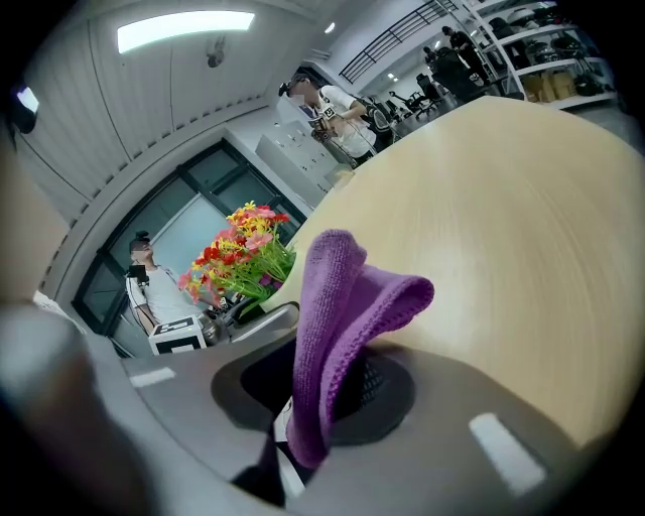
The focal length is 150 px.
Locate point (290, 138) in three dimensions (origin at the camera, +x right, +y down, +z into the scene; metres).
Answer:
(-0.447, -1.867, 2.016)

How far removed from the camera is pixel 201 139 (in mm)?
1674

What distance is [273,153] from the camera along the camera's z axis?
2.008 metres

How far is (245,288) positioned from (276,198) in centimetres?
279.0

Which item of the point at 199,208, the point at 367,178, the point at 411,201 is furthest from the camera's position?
the point at 199,208

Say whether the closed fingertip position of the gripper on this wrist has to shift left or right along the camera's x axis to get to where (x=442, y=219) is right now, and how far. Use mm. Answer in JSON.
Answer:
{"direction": "right", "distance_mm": 173}

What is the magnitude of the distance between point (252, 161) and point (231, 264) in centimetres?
289.7

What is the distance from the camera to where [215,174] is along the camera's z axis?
2.162 m

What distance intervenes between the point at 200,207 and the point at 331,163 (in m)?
2.289

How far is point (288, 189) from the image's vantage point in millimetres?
2540

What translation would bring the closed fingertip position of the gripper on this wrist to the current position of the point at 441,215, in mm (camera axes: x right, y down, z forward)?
(176, -111, 66)

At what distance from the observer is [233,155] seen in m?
2.301

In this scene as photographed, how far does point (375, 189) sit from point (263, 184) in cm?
271.3

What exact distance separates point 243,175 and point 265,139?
2.730ft

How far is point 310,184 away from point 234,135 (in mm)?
1619

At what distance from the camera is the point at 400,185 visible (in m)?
0.317

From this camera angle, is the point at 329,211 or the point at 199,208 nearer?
the point at 329,211

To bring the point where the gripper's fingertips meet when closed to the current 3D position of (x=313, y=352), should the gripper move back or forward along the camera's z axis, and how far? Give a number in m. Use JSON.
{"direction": "back", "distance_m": 0.040}

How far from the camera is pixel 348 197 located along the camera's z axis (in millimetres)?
575

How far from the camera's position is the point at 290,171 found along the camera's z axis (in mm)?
2174

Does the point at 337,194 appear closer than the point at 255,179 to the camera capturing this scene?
Yes

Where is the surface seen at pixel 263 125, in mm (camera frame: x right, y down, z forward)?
(-1058, -2508, 2261)

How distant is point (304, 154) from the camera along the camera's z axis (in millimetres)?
2130

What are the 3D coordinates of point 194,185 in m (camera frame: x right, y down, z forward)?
(-2.009, -1.143, 1.899)

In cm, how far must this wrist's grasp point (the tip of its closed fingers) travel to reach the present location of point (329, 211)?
60.5

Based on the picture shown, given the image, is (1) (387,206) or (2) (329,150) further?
(2) (329,150)

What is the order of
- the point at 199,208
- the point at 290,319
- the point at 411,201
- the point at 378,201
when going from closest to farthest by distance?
1. the point at 290,319
2. the point at 411,201
3. the point at 378,201
4. the point at 199,208
